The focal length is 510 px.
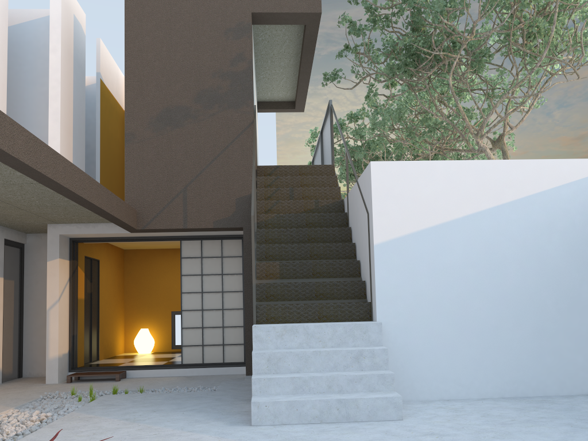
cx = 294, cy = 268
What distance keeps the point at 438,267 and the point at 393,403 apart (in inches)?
58.5

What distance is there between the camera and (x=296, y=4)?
713 cm

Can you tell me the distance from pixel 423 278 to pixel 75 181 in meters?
3.34

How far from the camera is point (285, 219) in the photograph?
616 centimetres

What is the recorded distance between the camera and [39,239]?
7816 mm

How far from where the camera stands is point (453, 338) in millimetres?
4714

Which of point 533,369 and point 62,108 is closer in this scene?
point 533,369

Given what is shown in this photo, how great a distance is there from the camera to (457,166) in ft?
15.9

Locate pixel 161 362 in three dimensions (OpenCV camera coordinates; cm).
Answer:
(-212, 149, 808)

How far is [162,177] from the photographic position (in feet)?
22.5

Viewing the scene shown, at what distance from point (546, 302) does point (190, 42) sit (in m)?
5.60

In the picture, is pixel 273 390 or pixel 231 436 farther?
pixel 273 390

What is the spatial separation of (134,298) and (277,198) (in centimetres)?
481

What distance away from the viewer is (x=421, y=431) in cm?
352

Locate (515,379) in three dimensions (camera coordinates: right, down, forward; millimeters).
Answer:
(2056, 1035, 4709)

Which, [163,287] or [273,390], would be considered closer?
[273,390]

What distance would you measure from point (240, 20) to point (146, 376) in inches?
204

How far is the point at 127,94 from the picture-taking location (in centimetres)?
691

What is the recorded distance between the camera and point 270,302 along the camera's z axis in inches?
200

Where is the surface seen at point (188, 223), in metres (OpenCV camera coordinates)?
(-1.42, -0.60, 6.81)

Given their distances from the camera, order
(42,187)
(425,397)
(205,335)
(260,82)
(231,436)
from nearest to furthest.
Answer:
(231,436), (425,397), (42,187), (205,335), (260,82)

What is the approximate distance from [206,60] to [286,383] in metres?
4.94

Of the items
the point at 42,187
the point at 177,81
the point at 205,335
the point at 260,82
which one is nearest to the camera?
the point at 42,187
